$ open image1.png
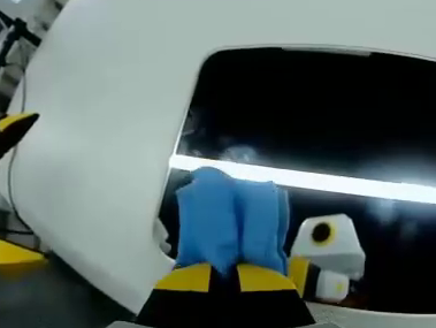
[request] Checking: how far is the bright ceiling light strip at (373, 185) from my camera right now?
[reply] Its depth is about 11.2 cm.
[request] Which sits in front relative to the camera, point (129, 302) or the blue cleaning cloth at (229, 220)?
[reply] The blue cleaning cloth at (229, 220) is closest.
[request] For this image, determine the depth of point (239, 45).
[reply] It's about 18.0 cm away.
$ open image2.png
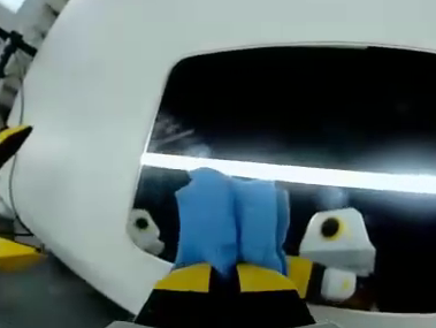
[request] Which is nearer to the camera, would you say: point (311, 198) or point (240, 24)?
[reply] It's point (311, 198).
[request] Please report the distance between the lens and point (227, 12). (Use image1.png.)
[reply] 20.4 cm.
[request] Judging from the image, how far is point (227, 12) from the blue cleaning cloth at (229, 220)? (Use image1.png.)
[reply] approx 19.8 cm
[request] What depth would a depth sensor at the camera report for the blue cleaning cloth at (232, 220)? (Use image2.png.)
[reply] Roughly 11.4 cm from the viewpoint.
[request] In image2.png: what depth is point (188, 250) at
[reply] The camera is 11.5 cm from point (188, 250).
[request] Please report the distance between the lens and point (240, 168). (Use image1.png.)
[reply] Close to 14.8 cm.
